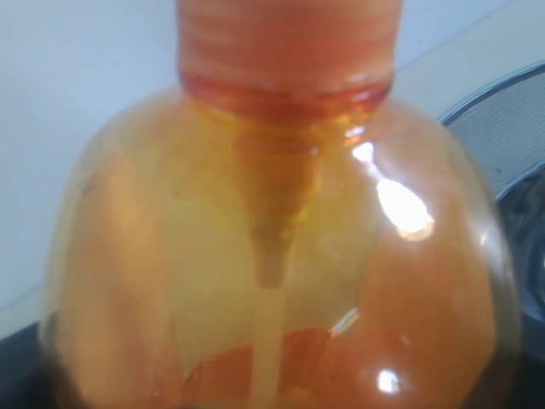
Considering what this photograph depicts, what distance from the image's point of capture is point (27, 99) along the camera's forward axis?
33.9 cm

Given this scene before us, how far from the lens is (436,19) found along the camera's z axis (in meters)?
0.422

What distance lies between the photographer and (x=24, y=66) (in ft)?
1.064

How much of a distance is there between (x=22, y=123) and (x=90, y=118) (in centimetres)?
5.2

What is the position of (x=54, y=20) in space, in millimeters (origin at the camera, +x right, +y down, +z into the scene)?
(-160, -122, 314)

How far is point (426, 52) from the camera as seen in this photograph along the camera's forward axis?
0.444 meters

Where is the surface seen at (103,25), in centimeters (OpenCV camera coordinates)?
(-12.9, -12.3, 32.6)

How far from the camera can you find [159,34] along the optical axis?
0.343 m

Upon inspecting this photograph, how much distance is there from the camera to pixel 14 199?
1.258ft

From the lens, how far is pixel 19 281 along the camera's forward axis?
1.390ft

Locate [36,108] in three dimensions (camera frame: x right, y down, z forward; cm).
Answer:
(-19.1, -6.3, 34.5)

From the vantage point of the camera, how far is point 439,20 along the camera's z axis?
0.423m

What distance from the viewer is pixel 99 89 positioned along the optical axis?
0.352 m
